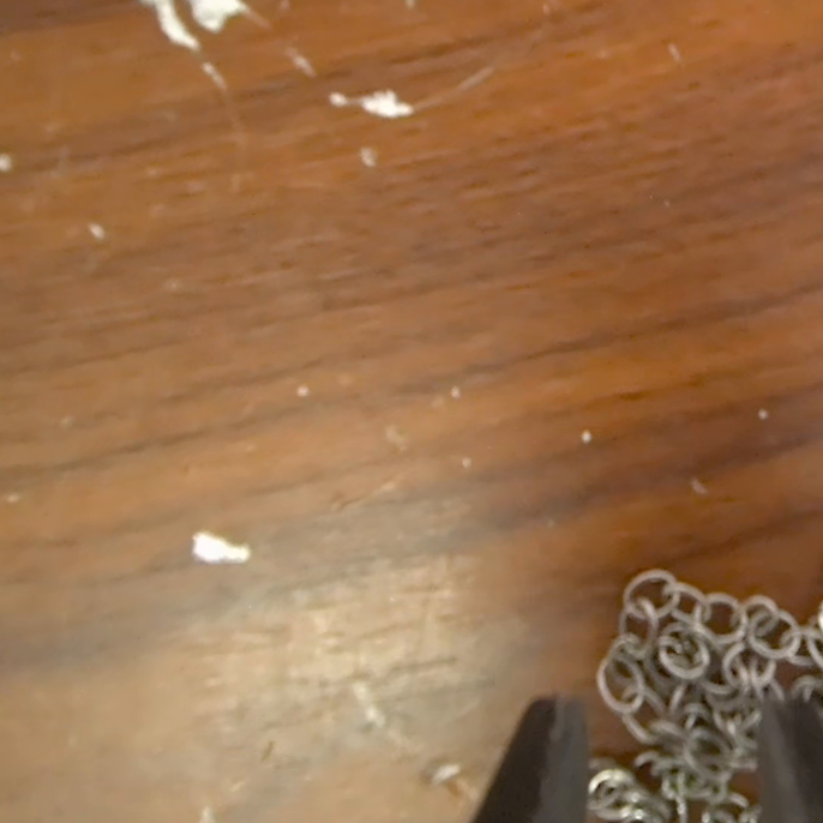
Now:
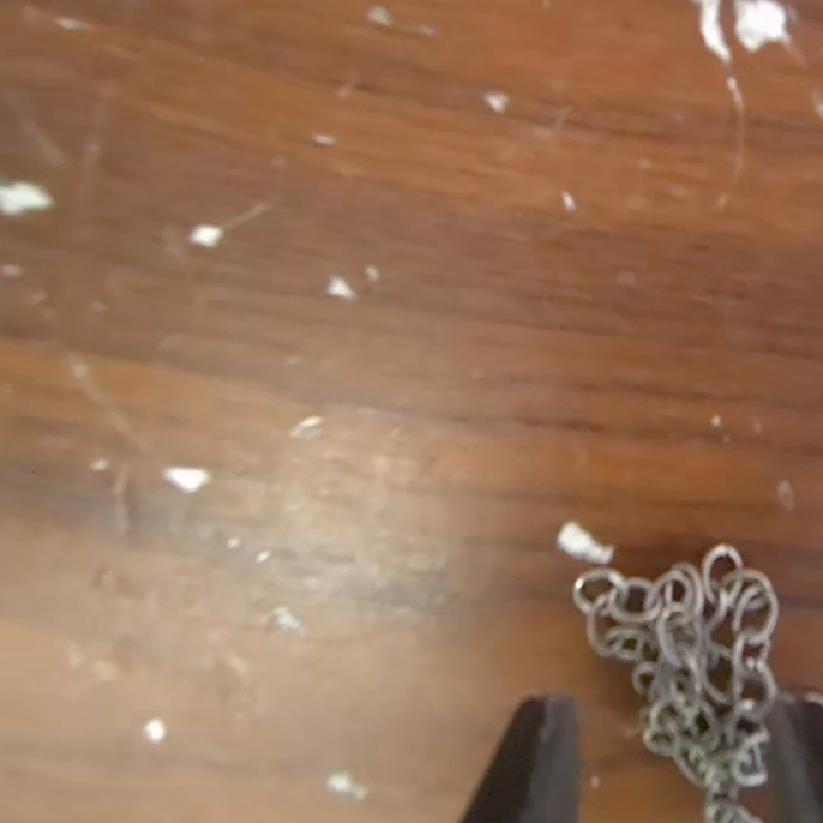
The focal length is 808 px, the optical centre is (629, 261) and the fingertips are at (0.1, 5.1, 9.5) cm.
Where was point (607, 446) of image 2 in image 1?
[210, 449]
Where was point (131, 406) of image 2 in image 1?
out of view
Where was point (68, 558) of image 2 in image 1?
out of view
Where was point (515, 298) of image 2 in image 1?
[78, 338]
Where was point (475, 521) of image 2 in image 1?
[113, 558]
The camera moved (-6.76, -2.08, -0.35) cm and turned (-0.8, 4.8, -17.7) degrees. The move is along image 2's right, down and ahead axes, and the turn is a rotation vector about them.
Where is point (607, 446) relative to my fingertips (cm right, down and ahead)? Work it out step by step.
In image 1: (210, 449)
Lens distortion: small
With the camera's turn undone = (210, 449) rotated by (0.8, -4.8, 17.7) degrees = (84, 293)
Parallax in x = 84 − 607 = -523 px
Pixels from centre = 84 − 629 = -545 px
Depth = (focal length × move right − pixels from centre × move ahead) ÷ parallax = (808 × (-6.76) − (-545) × (-0.35)) ÷ (-523) = (-5462.08 − 190.75) ÷ (-523) = -5652.83 ÷ (-523) = 10.8 cm
Right of the camera ≈ -0.3 cm
Down from the camera ≈ 2.3 cm
Offset = (right, down, depth) − fingertips = (-0.3, 2.3, 10.8) − (0.1, 5.1, 9.5) = (-0.4, -2.8, 1.3) cm
Would the fingertips close on that exact spot? no
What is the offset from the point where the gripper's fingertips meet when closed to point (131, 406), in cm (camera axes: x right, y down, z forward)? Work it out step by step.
In image 1: out of view, so can't triangulate
Depth by eye ≈ 10.4 cm
Right of the camera ≈ -6.5 cm
Down from the camera ≈ 1.7 cm
Offset = (right, down, depth) − fingertips = (-6.5, 1.7, 10.4) − (0.1, 5.1, 9.5) = (-6.6, -3.4, 0.9) cm
Would the fingertips close on that exact spot? no
